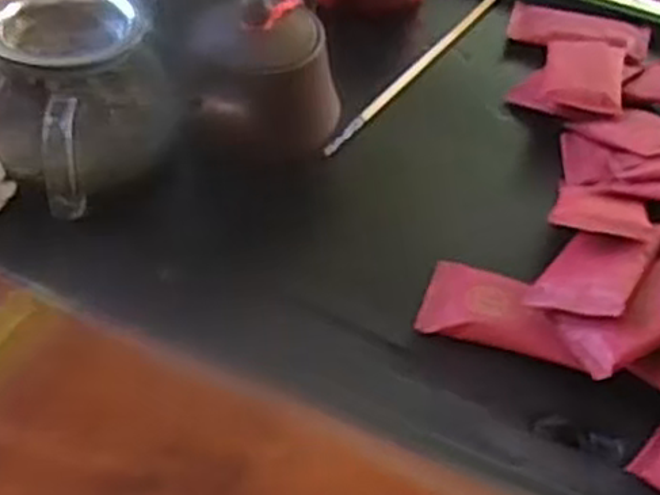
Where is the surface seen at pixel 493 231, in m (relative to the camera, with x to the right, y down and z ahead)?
(0.094, -0.009, 0.557)

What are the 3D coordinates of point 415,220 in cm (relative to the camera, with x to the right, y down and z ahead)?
(5.0, -1.6, 56.4)

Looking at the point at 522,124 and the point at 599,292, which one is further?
the point at 522,124

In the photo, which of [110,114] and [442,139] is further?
[442,139]

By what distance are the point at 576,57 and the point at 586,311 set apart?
220 millimetres

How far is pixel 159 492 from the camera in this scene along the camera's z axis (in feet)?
1.301

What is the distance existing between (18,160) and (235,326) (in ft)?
0.474

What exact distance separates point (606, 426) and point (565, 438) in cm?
2.1

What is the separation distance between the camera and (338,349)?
0.479 meters

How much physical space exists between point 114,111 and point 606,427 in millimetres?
295

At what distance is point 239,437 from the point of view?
0.410 m

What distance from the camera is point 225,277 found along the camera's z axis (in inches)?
20.15

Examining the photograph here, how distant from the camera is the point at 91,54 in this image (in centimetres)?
50.1

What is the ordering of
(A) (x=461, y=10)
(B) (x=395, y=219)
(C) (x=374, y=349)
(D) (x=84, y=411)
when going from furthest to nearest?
(A) (x=461, y=10) → (B) (x=395, y=219) → (C) (x=374, y=349) → (D) (x=84, y=411)

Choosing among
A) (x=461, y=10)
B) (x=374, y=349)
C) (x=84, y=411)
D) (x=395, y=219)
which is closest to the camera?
(x=84, y=411)

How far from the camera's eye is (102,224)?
0.516 meters

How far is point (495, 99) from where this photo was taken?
61.1 cm

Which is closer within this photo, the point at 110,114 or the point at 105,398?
the point at 105,398

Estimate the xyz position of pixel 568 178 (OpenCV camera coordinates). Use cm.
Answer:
(13.6, -3.9, 55.1)

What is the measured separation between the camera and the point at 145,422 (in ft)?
1.377

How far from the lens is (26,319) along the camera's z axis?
45.7 centimetres

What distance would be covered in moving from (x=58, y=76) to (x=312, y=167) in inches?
5.83

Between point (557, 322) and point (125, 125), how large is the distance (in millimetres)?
246
